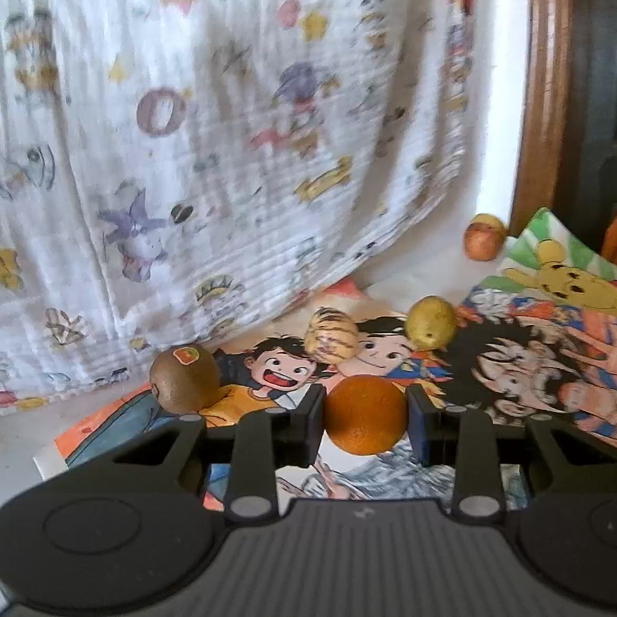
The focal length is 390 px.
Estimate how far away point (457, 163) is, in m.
0.55
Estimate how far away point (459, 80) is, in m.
0.48
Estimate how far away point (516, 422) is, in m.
0.32
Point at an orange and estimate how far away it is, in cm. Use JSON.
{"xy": [366, 414], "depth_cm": 13.1}
